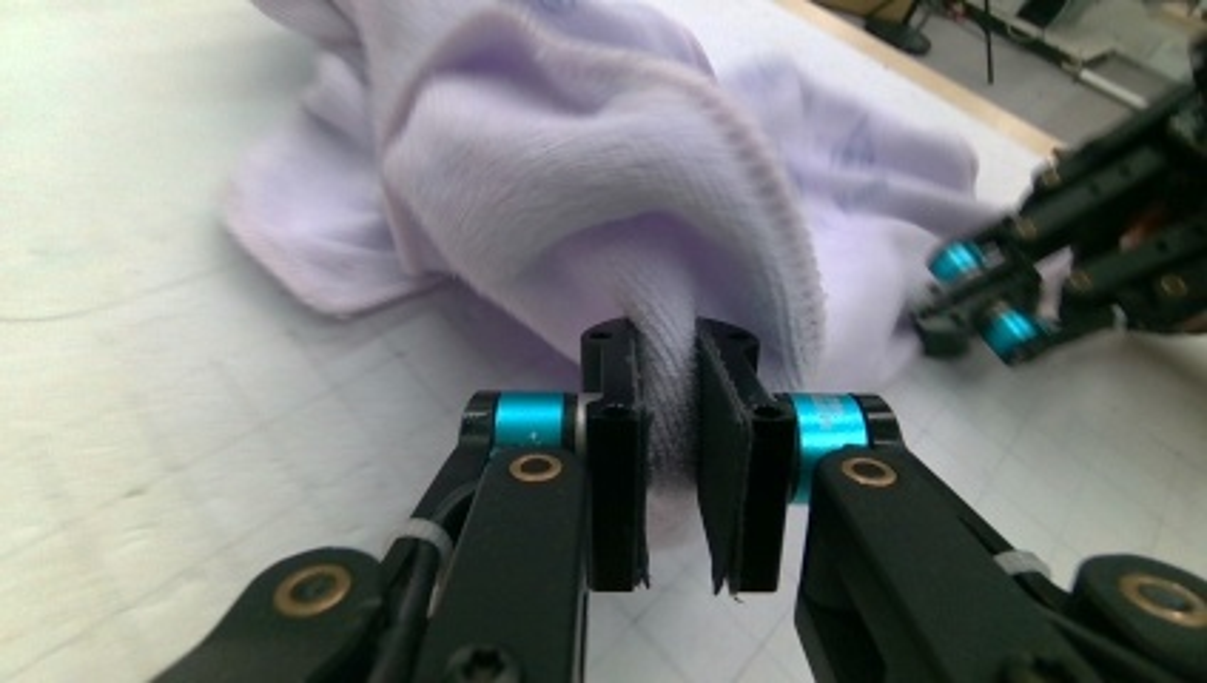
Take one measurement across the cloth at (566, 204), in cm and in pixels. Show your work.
Real span ≈ 23.1 cm
Edges: (309, 90), (910, 358)
Apparent span = √((910 − 309)² + (358 − 90)²) = 658 px
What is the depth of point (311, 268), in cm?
18.7
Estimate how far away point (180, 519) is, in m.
0.134
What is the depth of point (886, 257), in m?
0.225
